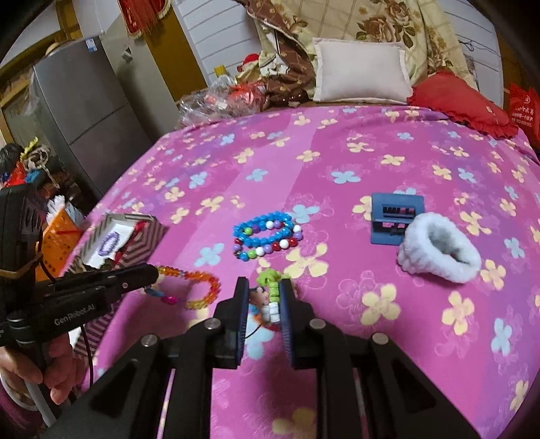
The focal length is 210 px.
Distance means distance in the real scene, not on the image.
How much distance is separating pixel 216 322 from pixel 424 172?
0.326m

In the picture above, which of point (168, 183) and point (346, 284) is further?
point (168, 183)

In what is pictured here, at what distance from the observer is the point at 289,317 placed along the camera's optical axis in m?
0.083

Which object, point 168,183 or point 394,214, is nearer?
point 394,214

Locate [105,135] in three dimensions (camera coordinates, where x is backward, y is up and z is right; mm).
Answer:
(-945, 612, -1001)

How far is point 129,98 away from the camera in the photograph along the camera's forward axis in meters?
1.219

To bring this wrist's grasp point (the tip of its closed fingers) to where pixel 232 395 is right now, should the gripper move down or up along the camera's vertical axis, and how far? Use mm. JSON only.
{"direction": "down", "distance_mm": 100}

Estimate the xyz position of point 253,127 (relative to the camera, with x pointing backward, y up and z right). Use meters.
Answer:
(-0.539, 0.296, -0.021)

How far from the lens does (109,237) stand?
0.371m

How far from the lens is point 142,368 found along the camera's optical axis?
0.156 ft

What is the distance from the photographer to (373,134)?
0.334m

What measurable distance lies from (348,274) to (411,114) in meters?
0.428

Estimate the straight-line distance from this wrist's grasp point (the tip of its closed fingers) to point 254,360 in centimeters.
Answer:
7.5

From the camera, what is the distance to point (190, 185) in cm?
39.0

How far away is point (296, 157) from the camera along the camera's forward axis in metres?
0.345

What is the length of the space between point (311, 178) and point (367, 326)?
216 mm

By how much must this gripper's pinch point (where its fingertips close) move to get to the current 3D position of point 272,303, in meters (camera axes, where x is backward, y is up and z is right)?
(0.011, -0.007, 0.006)

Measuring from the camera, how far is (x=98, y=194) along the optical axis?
3.334 ft

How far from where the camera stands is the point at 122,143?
42.74 inches

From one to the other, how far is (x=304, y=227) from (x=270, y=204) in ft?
0.217

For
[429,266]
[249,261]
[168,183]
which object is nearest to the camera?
[429,266]

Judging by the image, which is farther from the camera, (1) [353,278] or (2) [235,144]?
(2) [235,144]

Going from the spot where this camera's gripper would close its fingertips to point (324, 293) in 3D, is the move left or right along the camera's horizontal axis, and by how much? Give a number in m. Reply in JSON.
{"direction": "right", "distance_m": 0.056}

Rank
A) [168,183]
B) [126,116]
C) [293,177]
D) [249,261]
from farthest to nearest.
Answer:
[126,116] → [168,183] → [293,177] → [249,261]

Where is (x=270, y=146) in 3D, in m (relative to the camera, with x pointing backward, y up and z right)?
(-0.381, 0.164, 0.020)

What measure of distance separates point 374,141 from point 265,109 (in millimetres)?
609

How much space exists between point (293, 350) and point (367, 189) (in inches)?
9.39
